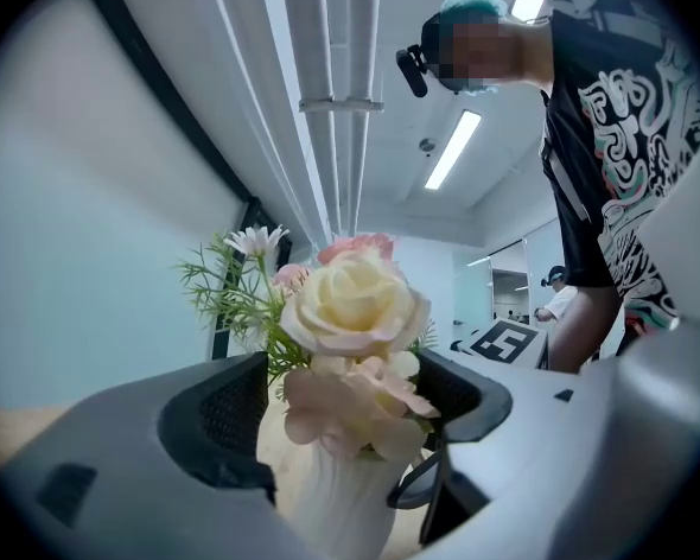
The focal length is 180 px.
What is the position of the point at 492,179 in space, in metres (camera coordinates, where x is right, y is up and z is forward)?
(2.629, 1.783, 2.472)

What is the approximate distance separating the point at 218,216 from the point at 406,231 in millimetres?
3170

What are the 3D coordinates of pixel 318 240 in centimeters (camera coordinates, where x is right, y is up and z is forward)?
(-45.9, 57.9, 253.4)

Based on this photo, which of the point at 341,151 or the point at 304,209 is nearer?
the point at 304,209

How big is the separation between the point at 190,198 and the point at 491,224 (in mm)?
4486

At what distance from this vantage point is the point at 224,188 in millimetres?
941

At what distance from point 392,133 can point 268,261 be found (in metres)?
2.35

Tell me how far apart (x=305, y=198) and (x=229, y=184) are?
737 millimetres

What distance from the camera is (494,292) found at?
10.816 ft

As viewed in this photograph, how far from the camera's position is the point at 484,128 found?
1.59m

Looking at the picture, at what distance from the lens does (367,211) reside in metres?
3.45

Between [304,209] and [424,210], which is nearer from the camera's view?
[304,209]

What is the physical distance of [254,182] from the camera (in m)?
1.02

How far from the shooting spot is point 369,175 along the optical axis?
286.6 cm

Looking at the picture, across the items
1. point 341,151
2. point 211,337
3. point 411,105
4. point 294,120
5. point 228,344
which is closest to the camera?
point 294,120

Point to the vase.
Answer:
(341, 501)

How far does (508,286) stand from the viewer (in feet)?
11.01

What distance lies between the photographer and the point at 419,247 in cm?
331.5
